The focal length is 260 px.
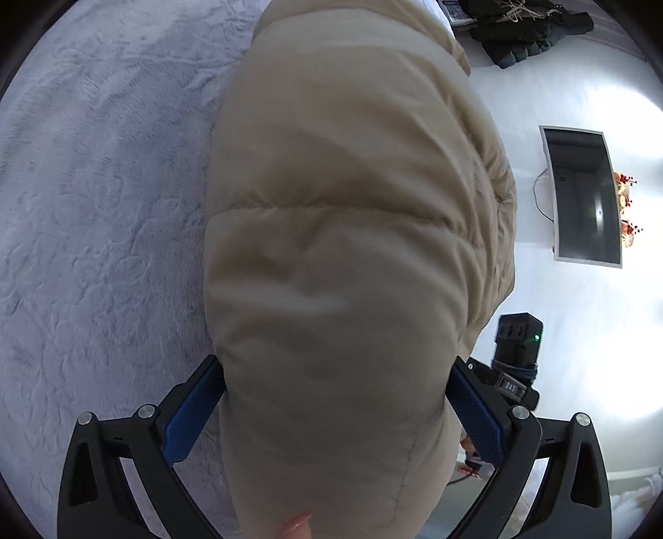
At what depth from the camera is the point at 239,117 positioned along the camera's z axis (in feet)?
0.285

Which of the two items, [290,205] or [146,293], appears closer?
[290,205]

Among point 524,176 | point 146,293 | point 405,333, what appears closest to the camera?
point 405,333

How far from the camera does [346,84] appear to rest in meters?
0.075

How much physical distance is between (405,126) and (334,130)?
0.026 meters

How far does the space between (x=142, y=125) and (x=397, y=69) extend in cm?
12.8

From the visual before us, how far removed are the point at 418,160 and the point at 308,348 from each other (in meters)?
0.074

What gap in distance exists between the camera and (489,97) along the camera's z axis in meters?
1.105

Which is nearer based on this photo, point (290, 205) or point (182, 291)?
point (290, 205)

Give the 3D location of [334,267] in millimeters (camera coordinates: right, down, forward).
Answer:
(0, -5, 79)

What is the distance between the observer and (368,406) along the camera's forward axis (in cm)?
8.0

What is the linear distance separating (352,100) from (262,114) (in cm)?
3.5

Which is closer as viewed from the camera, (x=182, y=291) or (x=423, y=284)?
(x=423, y=284)

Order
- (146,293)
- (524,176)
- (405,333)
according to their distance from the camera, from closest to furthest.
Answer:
(405,333), (146,293), (524,176)

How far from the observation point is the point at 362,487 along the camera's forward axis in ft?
0.259

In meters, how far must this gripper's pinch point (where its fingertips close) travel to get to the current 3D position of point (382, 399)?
0.054

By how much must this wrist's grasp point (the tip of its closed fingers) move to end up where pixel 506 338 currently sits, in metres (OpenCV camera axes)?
(0.215, 0.035, 0.135)

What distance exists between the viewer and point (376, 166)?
7.6 cm

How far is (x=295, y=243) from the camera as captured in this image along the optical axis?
81 millimetres

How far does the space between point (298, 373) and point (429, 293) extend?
51 mm

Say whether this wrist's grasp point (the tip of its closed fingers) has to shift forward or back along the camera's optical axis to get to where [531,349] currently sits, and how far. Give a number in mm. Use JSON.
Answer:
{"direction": "forward", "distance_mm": 98}

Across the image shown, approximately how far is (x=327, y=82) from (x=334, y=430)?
0.420 feet

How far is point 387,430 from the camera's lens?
0.081 metres

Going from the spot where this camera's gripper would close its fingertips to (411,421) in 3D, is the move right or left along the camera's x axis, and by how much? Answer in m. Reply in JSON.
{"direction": "right", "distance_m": 0.028}

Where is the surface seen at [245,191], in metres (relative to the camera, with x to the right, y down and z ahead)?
(-0.033, -0.033, 0.085)

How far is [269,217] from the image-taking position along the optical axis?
0.082 m

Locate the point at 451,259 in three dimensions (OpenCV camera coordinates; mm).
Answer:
(41, -9, 85)
